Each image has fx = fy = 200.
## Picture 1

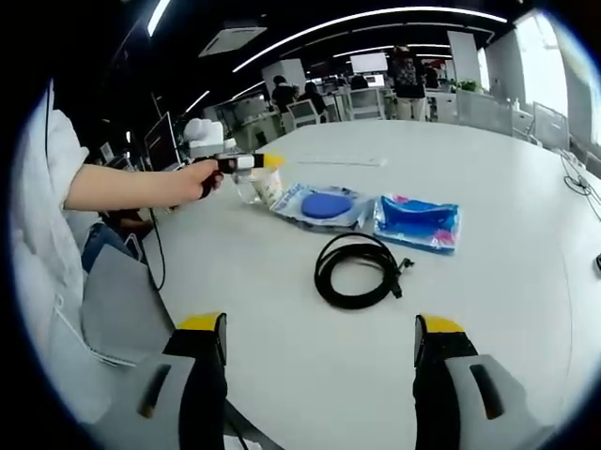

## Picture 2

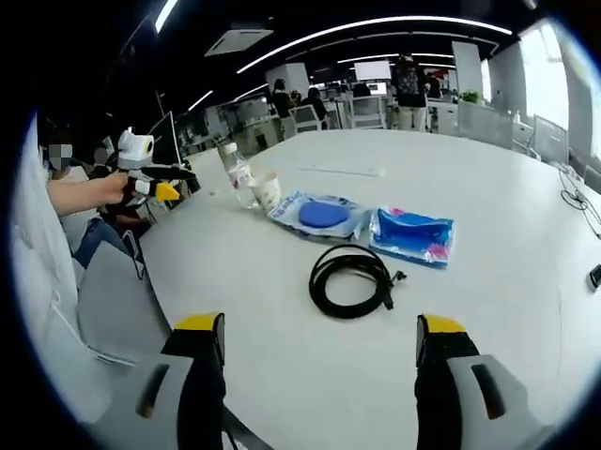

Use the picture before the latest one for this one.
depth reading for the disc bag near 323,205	378 millimeters
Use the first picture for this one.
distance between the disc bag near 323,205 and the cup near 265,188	134 millimeters
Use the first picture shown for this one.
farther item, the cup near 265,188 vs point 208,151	the cup near 265,188
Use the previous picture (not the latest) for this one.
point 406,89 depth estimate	1893 millimeters
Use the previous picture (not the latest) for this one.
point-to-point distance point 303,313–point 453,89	5484 millimeters
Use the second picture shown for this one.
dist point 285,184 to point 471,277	518 millimeters
